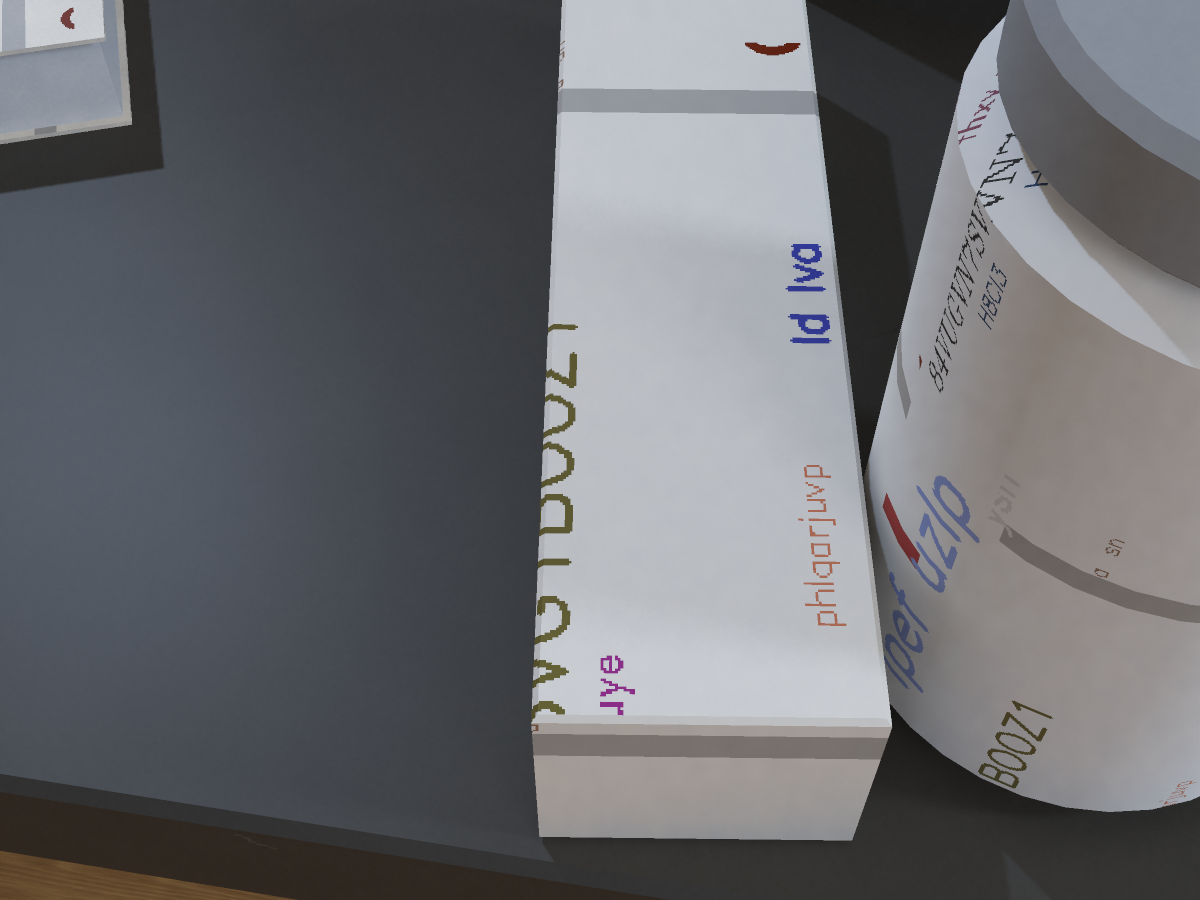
how far away is the box near (699, 444) from the camera in this shot
1: 5.6 inches
2: 8.3 inches
3: 12.3 inches
-> 2
Tell me how far into the scene the spot at (1014, 601) sits, measured from the camera.
1: 2.6 inches
2: 4.3 inches
3: 7.1 inches
4: 11.8 inches
-> 3
Between the spot at (562, 26) and the spot at (573, 304), which is nearer the lens?
1: the spot at (562, 26)
2: the spot at (573, 304)
-> 2
What distance is there between the spot at (826, 82) and the box near (699, 444)?
1: 5.4 inches
2: 0.5 inches
3: 1.1 inches
4: 2.5 inches
-> 1
Tell me the distance between the camera and the spot at (567, 506).
1: 4.6 inches
2: 8.0 inches
-> 2
Is it the spot at (1090, 37) or the spot at (214, 716) that's farther from the camera?
1: the spot at (214, 716)
2: the spot at (1090, 37)
-> 1
Report the depth value at the spot at (826, 82).
1: 17.9 inches
2: 12.4 inches
-> 2
